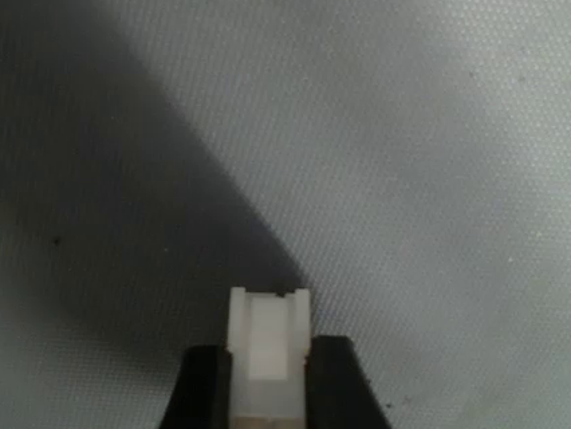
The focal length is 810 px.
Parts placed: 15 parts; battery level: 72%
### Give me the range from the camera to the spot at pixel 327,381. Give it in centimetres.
Looking through the camera, the spot at pixel 327,381 is about 11 cm away.

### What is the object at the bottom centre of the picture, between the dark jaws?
A small white plastic connector

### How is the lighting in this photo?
Dim, with a broad shadow on the left

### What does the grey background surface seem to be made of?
It seems to be made of woven fabric.

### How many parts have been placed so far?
15 parts have been placed so far.

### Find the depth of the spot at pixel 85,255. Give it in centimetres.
The scene depth at the spot at pixel 85,255 is 12 cm.

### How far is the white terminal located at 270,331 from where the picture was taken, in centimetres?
The scene depth at the white terminal located at 270,331 is 11 cm.

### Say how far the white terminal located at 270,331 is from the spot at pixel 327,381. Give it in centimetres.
The white terminal located at 270,331 and the spot at pixel 327,381 sit about 1 cm from each other.

